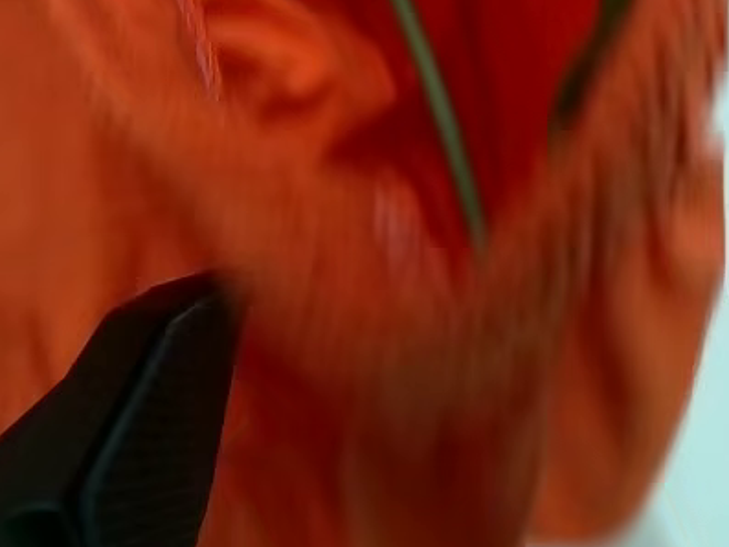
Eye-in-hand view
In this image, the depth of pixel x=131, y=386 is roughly 2.8 in.
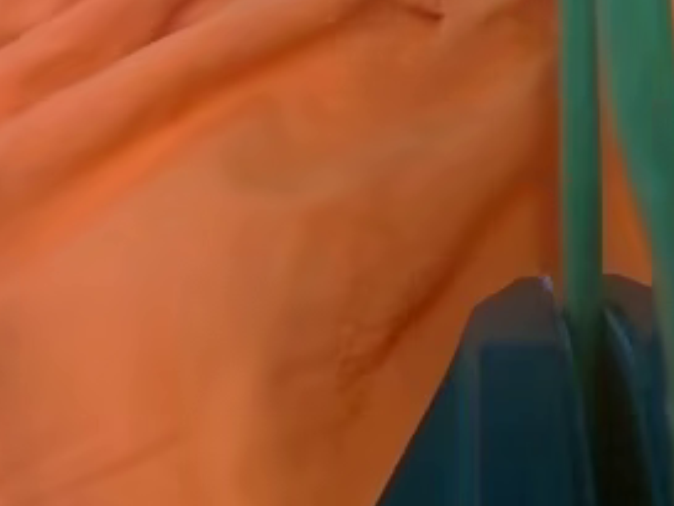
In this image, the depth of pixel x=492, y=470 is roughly 2.6 in.
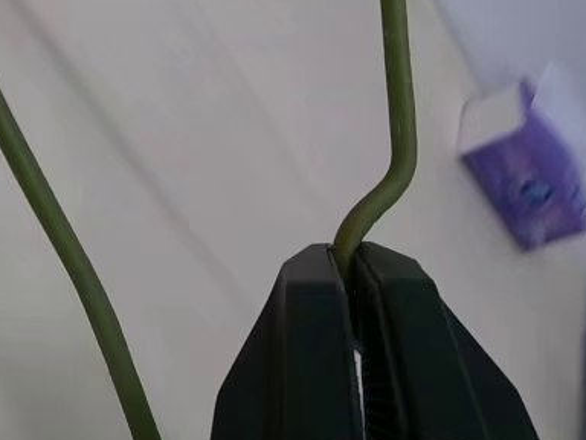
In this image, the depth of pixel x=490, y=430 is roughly 2.5 in.
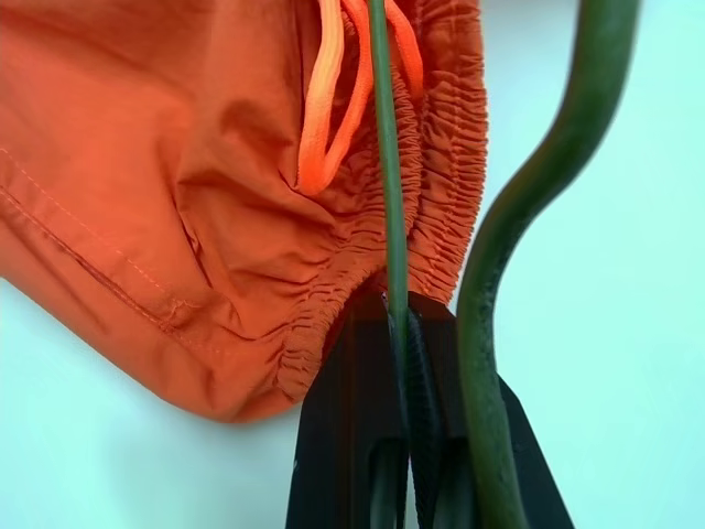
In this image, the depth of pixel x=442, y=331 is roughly 2.8 in.
